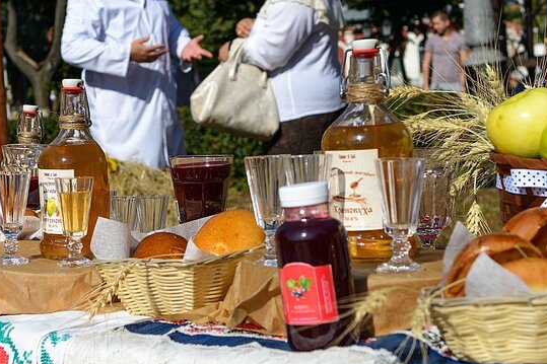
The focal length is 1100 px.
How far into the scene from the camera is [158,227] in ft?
6.62

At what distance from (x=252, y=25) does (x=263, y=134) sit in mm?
429

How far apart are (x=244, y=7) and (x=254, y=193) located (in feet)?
48.6

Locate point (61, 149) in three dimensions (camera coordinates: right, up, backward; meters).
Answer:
(-0.38, 0.06, -1.97)

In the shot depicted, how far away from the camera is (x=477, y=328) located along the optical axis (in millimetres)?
1277

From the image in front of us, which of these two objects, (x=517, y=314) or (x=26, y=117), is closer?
(x=517, y=314)

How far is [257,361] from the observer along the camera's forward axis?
1.39 m

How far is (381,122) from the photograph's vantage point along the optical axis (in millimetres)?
1723

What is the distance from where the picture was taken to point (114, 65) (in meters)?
4.26

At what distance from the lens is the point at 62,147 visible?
77.6 inches

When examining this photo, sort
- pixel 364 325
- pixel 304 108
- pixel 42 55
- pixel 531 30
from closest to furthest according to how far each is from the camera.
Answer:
pixel 364 325, pixel 304 108, pixel 531 30, pixel 42 55

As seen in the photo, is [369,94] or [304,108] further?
[304,108]

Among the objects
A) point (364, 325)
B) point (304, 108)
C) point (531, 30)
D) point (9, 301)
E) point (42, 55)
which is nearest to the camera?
point (364, 325)

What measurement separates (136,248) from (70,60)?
2616 mm

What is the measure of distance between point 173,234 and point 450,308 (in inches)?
25.9

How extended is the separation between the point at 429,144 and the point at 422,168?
40 cm

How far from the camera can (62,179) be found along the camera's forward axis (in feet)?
6.05

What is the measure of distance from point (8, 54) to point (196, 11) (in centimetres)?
389

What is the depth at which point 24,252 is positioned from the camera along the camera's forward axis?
2.01 metres

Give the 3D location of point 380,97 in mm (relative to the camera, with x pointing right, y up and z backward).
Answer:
(167, 132, -1733)

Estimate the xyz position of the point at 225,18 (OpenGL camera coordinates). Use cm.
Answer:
(-70, 240, -1612)

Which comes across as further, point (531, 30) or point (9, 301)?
point (531, 30)

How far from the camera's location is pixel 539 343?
127 cm
